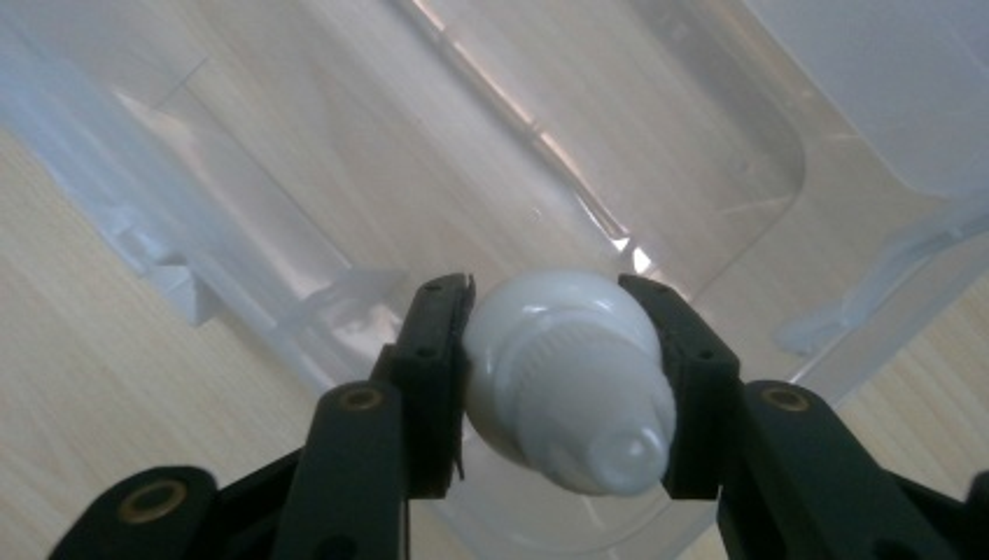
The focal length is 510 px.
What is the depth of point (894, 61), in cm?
21.0
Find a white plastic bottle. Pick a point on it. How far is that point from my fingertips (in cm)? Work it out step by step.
Where the fingertips would meet: pixel (533, 309), depth ≈ 11.2 cm
White plastic bottle: pixel (565, 379), depth ≈ 6.7 cm
Ahead = object depth - fingertip depth = 6.7 - 11.2 = -4.5 cm
Right of the fingertips ≈ 0.1 cm
Down from the fingertips ≈ 0.7 cm
Distance = √(ahead² + right² + down²) = √((-4.5)² + 0.1² + 0.7²) = 4.6 cm
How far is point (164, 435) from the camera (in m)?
0.214
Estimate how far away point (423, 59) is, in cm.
20.8
